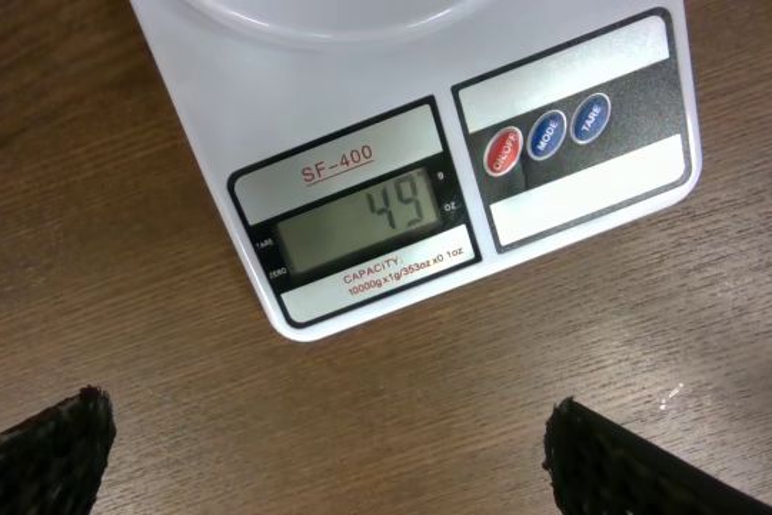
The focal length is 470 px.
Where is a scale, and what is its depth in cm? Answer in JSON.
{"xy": [453, 186], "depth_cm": 14.9}
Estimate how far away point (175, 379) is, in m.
0.177
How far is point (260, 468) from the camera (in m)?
0.184
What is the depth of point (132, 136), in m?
0.163
